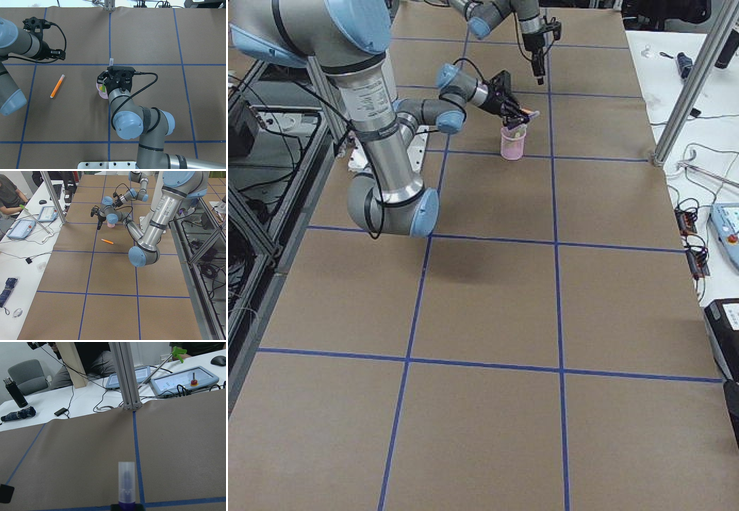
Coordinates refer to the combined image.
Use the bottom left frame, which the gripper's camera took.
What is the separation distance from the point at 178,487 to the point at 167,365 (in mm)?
996

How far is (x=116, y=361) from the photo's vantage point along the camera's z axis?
53.0 cm

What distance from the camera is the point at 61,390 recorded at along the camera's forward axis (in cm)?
133.1

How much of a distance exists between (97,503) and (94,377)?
3.757ft

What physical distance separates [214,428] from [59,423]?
0.566 meters

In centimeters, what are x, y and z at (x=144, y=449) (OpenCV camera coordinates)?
(8.8, 6.6, 45.8)

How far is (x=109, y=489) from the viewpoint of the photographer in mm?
385

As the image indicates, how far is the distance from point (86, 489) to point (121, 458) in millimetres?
119

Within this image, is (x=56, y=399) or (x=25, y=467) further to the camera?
(x=56, y=399)

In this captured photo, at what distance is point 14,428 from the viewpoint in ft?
3.323

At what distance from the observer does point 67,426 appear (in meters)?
0.662

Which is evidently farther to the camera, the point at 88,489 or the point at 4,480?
the point at 4,480

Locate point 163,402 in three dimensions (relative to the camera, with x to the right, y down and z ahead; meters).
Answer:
(0.191, -0.089, 0.617)

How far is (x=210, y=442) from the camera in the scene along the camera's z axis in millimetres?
417

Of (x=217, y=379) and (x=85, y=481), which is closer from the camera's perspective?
(x=85, y=481)

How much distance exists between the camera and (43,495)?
0.422 m

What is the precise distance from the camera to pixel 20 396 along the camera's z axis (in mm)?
1214

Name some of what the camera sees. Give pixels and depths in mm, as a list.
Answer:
- aluminium post [123, 373]: 550 mm
- purple pen [126, 486]: 155 mm
